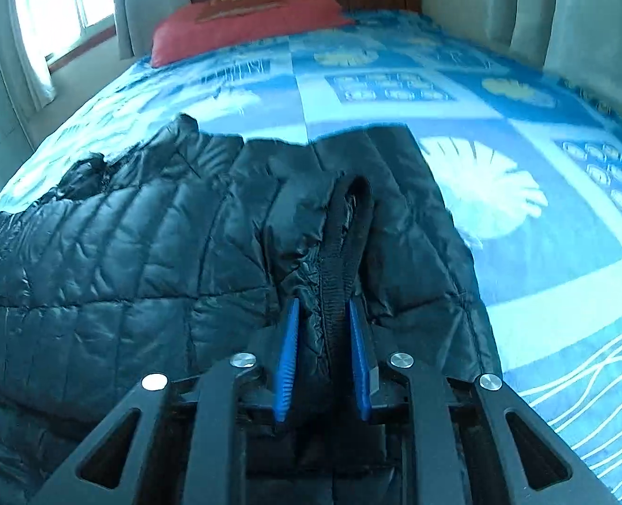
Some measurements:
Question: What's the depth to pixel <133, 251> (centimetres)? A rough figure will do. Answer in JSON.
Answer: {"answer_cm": 17}

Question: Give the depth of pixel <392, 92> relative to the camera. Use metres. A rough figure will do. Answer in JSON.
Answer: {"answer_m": 0.32}

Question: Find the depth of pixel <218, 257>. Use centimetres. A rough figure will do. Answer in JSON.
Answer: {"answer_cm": 16}

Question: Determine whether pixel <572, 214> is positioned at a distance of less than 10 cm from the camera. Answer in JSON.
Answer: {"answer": false}

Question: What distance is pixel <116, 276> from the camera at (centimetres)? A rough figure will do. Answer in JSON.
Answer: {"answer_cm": 16}

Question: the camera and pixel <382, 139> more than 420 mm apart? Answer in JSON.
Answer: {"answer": false}

